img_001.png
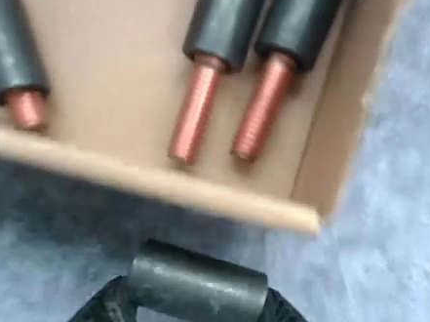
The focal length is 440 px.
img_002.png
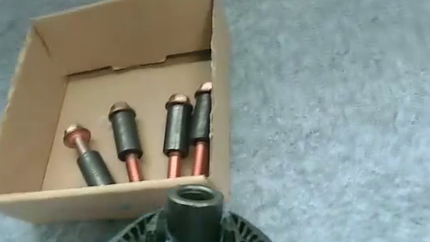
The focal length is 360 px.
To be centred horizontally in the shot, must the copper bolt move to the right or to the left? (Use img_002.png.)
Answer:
Right
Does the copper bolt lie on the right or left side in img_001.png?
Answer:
Right
